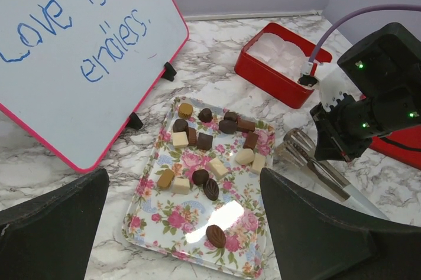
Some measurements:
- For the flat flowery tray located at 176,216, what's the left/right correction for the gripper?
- 2.2 cm to the left
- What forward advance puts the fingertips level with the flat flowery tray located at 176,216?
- 8.4 cm
